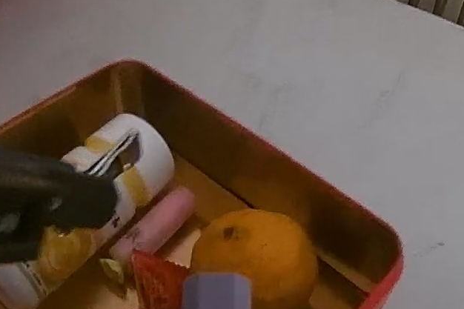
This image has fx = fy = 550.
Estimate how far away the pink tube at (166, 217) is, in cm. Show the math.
Physical size ≈ 5.2 cm
Opposite edges: (120, 263), (192, 192)
Apparent size = √((192 - 120)² + (263 - 192)²) = 101 px
Depth = focal length · physical size / apparent size = 550 · 5.2 / 101 = 28.3 cm
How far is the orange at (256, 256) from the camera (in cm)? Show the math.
Physical size ≈ 5.1 cm
Opposite edges: (213, 221), (308, 299)
Apparent size = √((308 - 213)² + (299 - 221)²) = 123 px
Depth = focal length · physical size / apparent size = 550 · 5.1 / 123 = 22.8 cm
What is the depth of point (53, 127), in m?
0.28
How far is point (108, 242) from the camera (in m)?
0.27
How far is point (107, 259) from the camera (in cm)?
25.5
